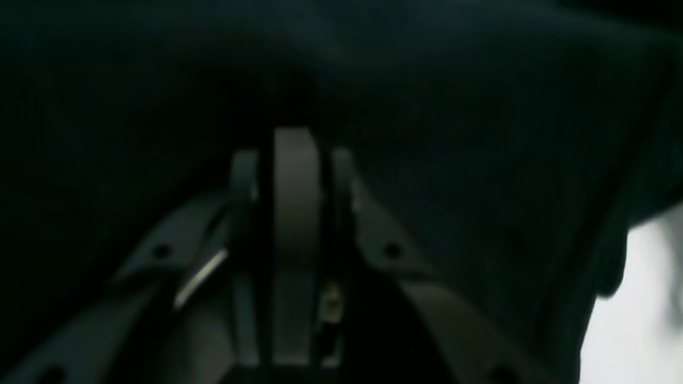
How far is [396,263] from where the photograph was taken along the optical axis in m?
0.08

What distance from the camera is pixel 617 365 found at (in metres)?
0.22

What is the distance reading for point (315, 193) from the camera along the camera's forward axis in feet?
0.33

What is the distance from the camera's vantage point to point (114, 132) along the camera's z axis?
118 mm

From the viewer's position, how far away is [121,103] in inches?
4.66

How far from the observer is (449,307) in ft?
0.24

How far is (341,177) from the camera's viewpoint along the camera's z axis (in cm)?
10.4

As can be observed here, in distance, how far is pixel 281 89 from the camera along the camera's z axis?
0.13m

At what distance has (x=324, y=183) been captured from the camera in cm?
10.6
